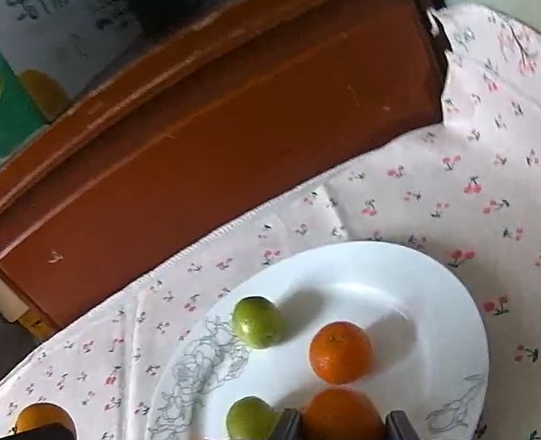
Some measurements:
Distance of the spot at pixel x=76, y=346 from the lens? Roughly 17.0 inches from the viewpoint.
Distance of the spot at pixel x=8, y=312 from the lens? Roughly 23.6 inches from the viewpoint.
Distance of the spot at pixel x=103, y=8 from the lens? Roughly 20.0 inches from the viewpoint.
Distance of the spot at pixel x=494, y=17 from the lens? Roughly 10.5 inches from the viewpoint.
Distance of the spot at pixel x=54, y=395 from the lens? Roughly 15.6 inches from the viewpoint.
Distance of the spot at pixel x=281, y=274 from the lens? Roughly 13.0 inches from the viewpoint.
